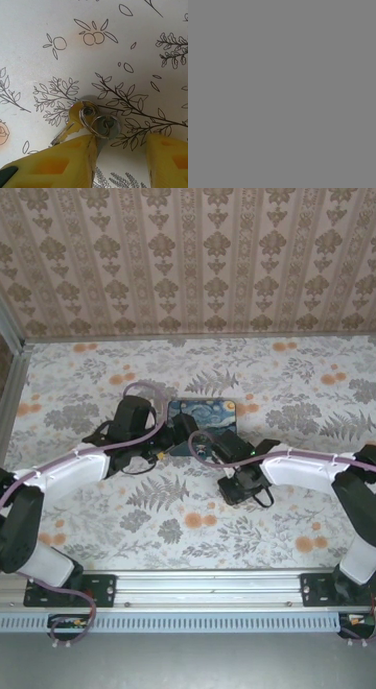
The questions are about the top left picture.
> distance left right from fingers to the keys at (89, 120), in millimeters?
14 left
